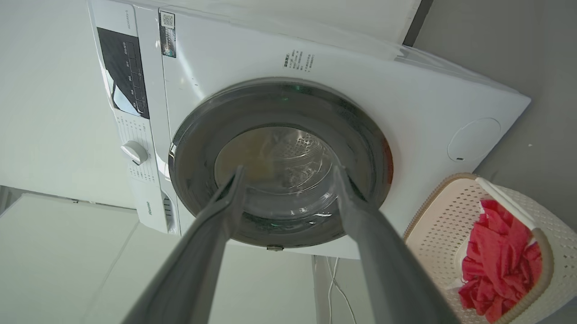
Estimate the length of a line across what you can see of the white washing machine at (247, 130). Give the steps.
True size ≈ 83.8 cm
Opposite edges: (114, 113), (481, 160)
Size in the image = √((481 - 114)² + (160 - 113)²) = 370 px
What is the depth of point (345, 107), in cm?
38.2
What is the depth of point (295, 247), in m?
0.669
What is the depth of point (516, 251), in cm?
34.4
